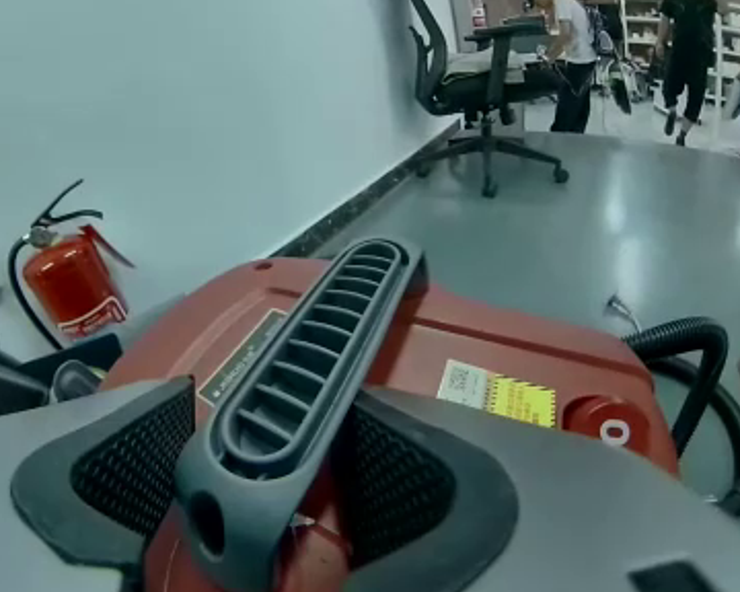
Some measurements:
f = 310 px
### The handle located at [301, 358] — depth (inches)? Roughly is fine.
Roughly 4 inches from the viewpoint.

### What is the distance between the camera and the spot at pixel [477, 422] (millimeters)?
Maybe 90 millimeters.

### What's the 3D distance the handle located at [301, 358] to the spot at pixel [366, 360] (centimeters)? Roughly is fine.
Around 2 centimeters, point to point.

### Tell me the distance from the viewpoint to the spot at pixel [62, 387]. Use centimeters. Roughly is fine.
11 centimeters from the camera.

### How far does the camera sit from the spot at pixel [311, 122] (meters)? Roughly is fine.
0.85 meters.

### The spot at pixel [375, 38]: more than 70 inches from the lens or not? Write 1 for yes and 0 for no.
0

